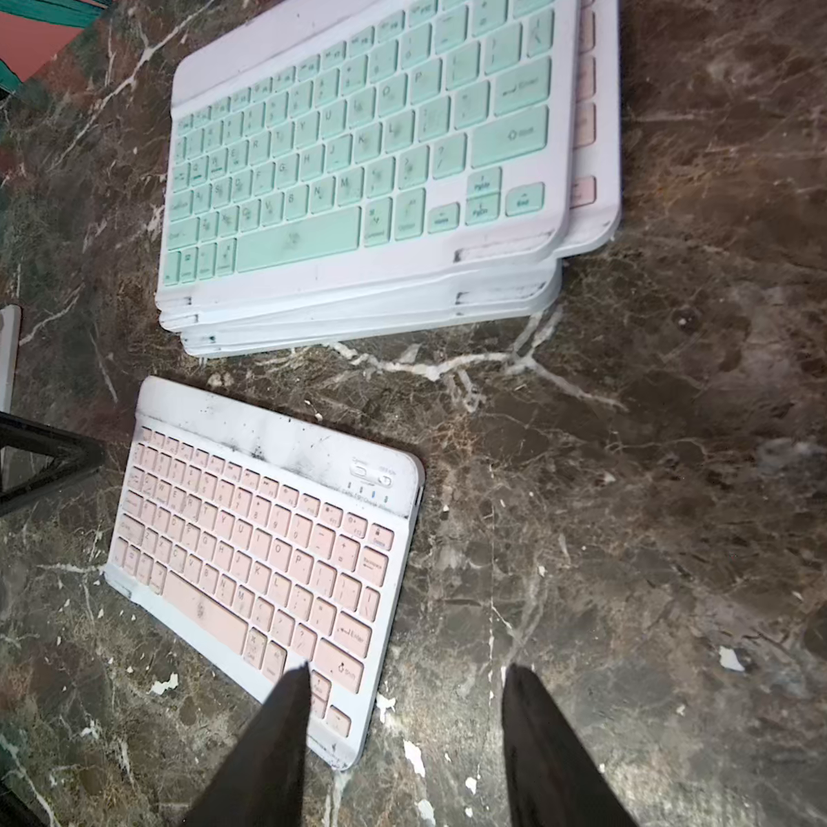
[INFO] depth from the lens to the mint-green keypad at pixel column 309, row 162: 22.3 cm.
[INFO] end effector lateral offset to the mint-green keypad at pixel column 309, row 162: 4.7 cm left.
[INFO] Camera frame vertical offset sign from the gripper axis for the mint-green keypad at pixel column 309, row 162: Up.
